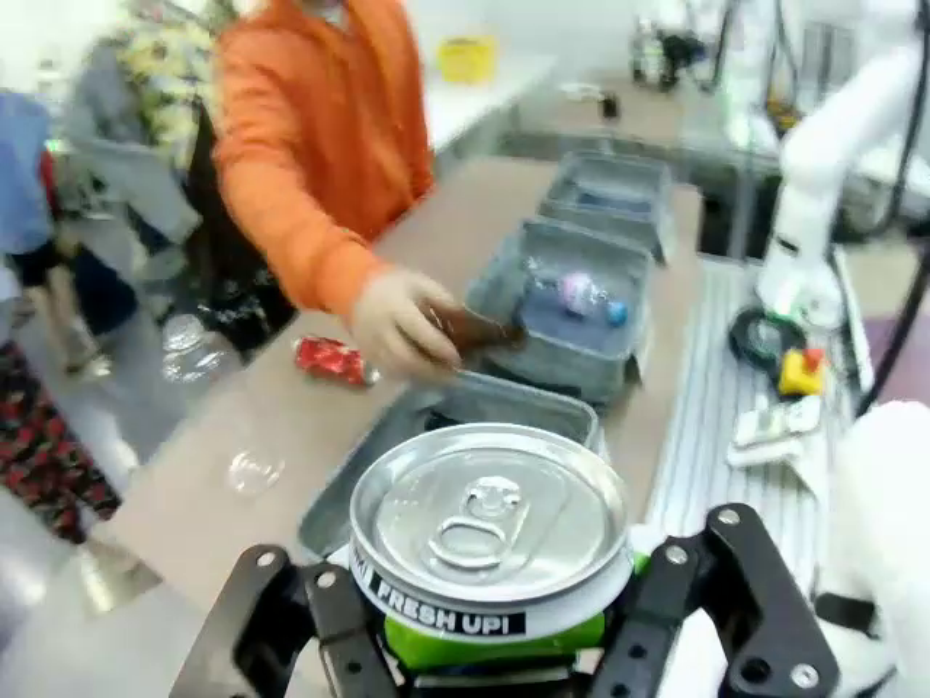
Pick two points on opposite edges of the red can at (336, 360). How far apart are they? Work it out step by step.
Real size ≈ 5.2 cm
Opposite edges: (332, 379), (341, 342)
Size in the image = sqrt((341 - 332)^2 + (379 - 342)^2) = 38 px
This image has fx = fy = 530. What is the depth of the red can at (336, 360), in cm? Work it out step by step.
Depth = focal length * real size / size in the image = 530 * 5.2 / 38 = 72.5 cm
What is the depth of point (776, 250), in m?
0.91
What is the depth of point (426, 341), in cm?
46.3
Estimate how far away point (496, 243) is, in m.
0.98
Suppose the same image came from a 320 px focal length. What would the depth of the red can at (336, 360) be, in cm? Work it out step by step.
Depth = focal length * real size / size in the image = 320 * 5.2 / 38 = 43.8 cm
